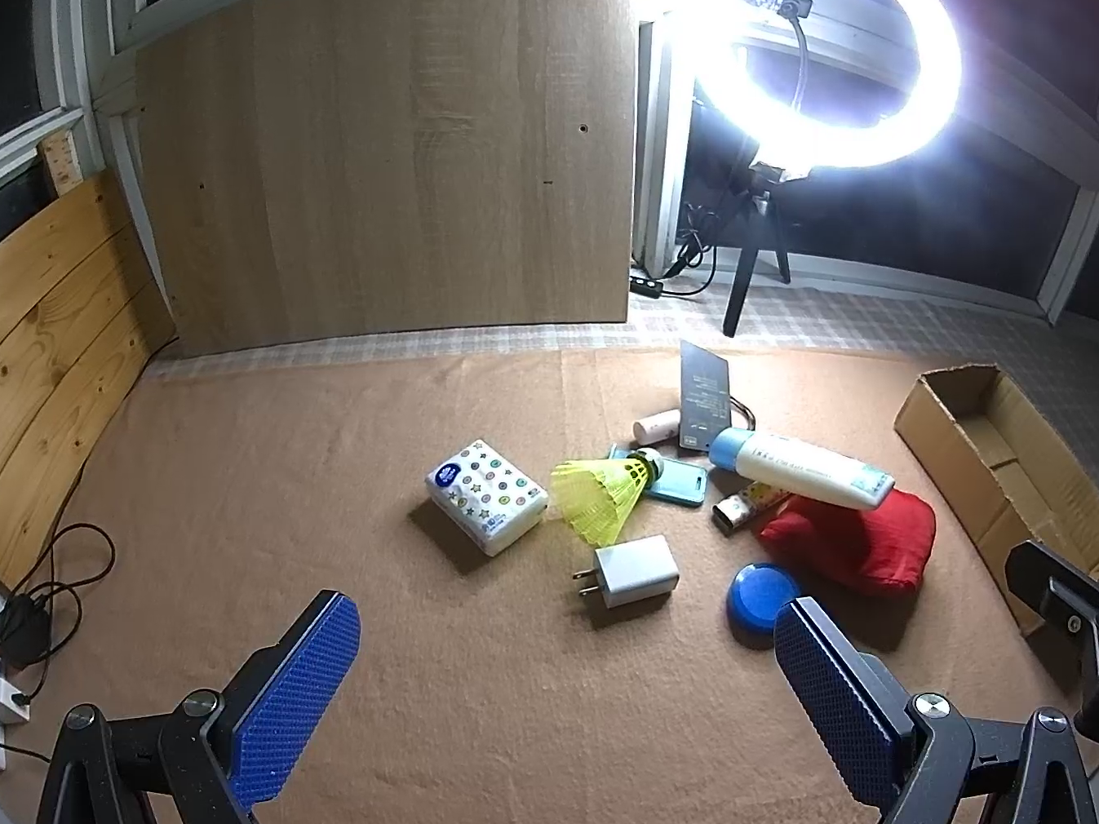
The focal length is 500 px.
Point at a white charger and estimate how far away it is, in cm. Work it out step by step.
Pixel: (631, 570)
Edges: (618, 544), (633, 601)
Size in pixels = √((633 − 618)² + (601 − 544)²) = 59 px
True size ≈ 3.7 cm
Distance from the camera = focal length × true size ÷ size in pixels = 500 × 3.7 ÷ 59 = 31.4 cm
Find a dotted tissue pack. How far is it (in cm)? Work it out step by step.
Pixel: (494, 504)
Edges: (457, 523), (515, 466)
Size in pixels = √((515 − 457)² + (523 − 466)²) = 81 px
True size ≈ 5.6 cm
Distance from the camera = focal length × true size ÷ size in pixels = 500 × 5.6 ÷ 81 = 34.6 cm
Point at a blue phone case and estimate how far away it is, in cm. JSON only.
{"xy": [680, 482], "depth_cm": 37.4}
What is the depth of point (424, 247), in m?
0.462
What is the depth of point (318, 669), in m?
0.086
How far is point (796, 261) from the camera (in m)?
0.631
